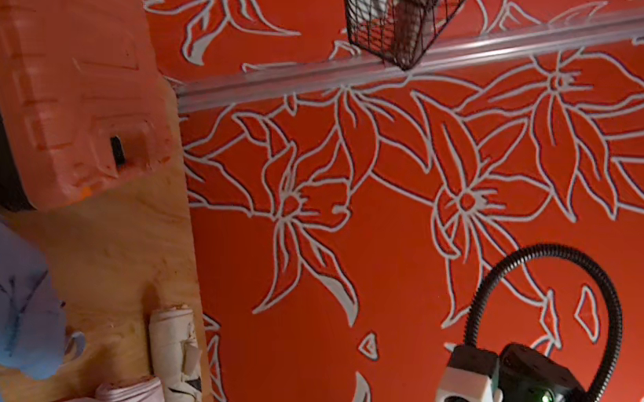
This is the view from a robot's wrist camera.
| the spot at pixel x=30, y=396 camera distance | 14.3 in |
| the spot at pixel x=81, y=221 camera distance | 19.1 in |
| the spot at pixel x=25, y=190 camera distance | 13.9 in |
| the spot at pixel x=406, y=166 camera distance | 36.2 in |
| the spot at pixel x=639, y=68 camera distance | 36.4 in |
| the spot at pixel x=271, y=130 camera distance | 37.2 in |
